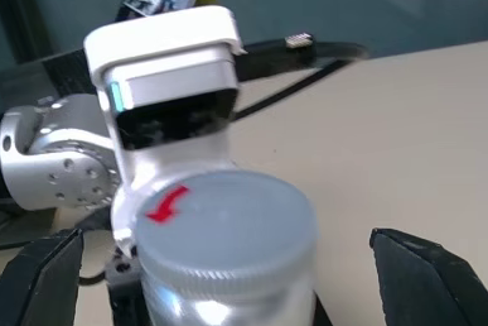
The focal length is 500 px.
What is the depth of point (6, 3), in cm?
117.9
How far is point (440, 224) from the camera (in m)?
0.40
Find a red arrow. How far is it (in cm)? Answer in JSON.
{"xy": [165, 211], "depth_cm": 14.0}
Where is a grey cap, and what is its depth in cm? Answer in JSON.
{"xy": [233, 231], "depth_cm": 13.0}
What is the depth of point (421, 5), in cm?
124.3
